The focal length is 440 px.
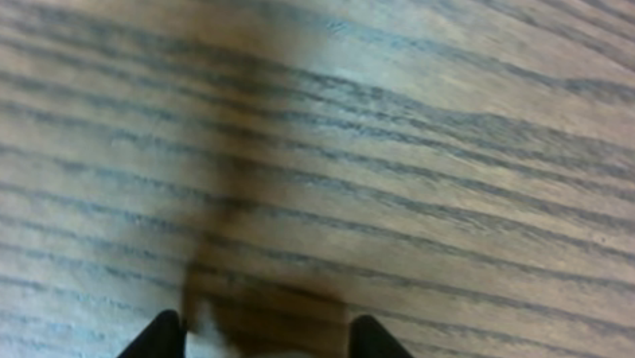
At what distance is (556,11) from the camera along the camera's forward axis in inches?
4.02

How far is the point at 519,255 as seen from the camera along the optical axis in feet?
0.370

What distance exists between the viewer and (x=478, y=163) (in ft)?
0.348

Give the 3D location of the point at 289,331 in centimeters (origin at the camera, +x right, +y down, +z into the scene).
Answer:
(-0.7, 3.7, 10.6)

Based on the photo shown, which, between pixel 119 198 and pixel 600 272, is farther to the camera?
pixel 600 272

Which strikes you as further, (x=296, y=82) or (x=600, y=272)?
(x=600, y=272)

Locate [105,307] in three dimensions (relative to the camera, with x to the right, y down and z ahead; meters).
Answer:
(-0.049, 0.030, 0.097)

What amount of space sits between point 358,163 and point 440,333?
49mm

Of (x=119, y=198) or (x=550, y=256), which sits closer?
(x=119, y=198)

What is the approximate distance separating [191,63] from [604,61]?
9.5 cm

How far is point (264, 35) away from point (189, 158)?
3.1 centimetres

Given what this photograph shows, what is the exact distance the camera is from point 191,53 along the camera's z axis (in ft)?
0.296

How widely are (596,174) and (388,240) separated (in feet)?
0.177

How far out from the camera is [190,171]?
9.5cm

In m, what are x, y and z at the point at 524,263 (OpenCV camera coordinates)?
(0.051, 0.021, 0.113)

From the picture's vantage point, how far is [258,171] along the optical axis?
0.320ft

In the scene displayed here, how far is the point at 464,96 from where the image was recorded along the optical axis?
102mm

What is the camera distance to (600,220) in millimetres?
115

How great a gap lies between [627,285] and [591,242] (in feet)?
0.056

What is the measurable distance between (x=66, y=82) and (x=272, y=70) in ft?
0.143

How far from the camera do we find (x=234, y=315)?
0.103 metres
